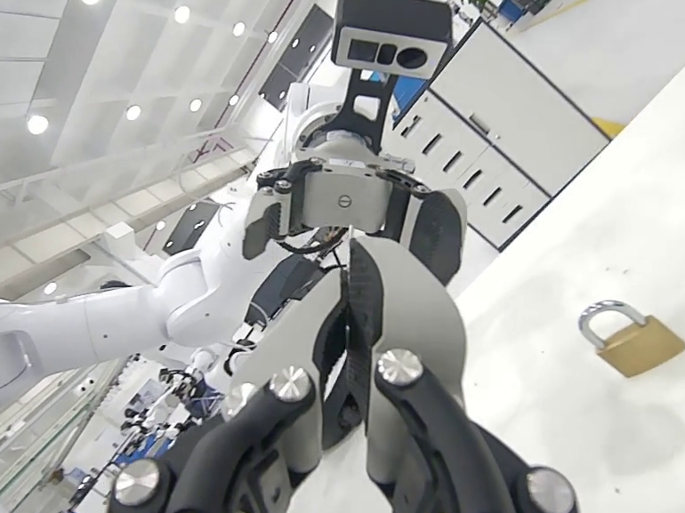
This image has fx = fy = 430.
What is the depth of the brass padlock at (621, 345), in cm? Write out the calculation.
Physical span ≈ 4.0 cm
Edges: (607, 363), (645, 316)
Span in the image = √((645 − 607)² + (363 − 316)²) = 60 px
Distance = focal length × physical span ÷ span in the image = 430 × 4.0 ÷ 60 = 28.7 cm
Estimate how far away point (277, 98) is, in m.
5.931
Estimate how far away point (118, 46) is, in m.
4.132
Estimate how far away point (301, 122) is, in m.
0.346
